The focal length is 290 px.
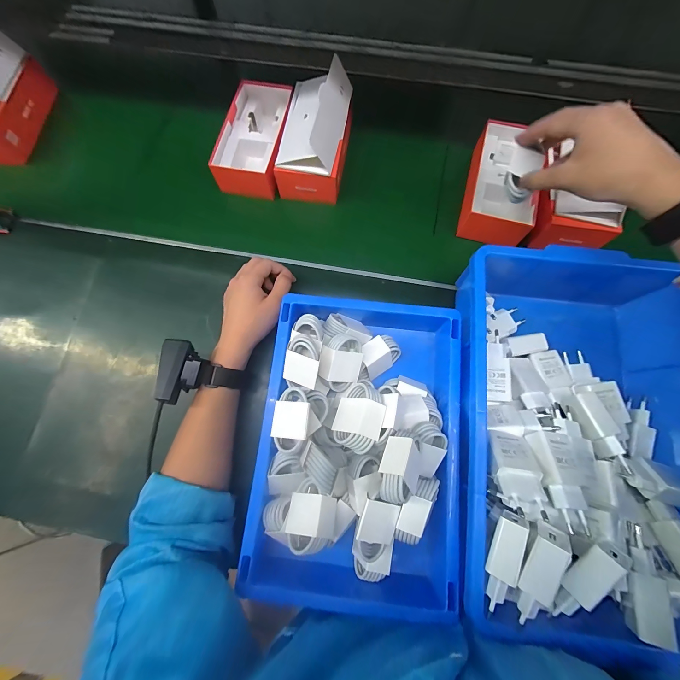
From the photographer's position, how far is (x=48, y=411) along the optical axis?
0.378 m

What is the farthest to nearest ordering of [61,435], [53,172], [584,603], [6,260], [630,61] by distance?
[630,61], [53,172], [6,260], [61,435], [584,603]

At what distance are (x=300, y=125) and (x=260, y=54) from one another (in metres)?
0.290

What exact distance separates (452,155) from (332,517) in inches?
22.11

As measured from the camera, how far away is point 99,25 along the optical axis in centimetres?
56.4

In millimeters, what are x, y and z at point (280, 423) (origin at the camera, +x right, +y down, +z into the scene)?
(-60, 84, 296)

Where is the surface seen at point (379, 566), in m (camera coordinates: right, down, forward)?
(0.040, 0.229, 0.296)

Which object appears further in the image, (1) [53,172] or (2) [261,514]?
(1) [53,172]

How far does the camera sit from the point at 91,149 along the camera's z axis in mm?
571

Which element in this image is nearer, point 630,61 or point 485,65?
point 485,65

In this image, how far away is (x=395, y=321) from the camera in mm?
387

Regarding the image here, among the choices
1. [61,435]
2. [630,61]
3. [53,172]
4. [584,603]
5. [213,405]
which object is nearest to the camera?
[584,603]

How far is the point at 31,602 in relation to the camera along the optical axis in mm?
1171

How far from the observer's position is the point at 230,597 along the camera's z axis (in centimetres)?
25.7

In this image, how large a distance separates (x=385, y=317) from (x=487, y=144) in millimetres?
318

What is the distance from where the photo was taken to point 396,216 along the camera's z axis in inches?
21.25

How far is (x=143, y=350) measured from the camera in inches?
15.96

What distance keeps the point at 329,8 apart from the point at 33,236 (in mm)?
1068

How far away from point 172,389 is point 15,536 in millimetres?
1409

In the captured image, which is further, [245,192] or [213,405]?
[245,192]

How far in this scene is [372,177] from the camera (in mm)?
516

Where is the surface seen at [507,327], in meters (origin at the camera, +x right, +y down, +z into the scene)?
(0.215, -0.016, 0.376)

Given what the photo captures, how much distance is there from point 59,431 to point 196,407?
21.0cm
